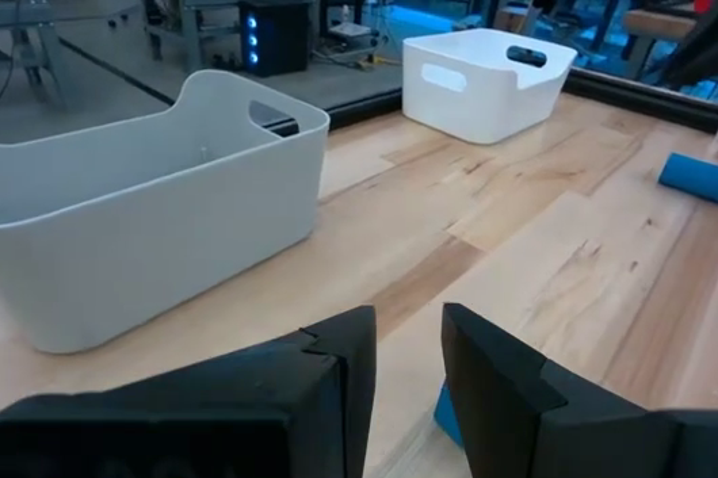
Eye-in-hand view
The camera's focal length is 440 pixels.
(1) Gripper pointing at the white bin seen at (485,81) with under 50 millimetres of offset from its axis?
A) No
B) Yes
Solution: A) No
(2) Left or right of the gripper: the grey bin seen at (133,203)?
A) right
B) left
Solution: B) left
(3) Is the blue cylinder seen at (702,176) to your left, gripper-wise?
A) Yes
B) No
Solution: B) No
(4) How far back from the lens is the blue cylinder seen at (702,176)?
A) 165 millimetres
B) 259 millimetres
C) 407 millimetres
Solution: C) 407 millimetres
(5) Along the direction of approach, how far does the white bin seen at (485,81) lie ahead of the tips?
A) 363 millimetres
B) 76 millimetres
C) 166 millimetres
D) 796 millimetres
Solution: A) 363 millimetres
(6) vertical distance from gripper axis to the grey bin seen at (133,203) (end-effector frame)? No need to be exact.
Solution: Up by 9 millimetres
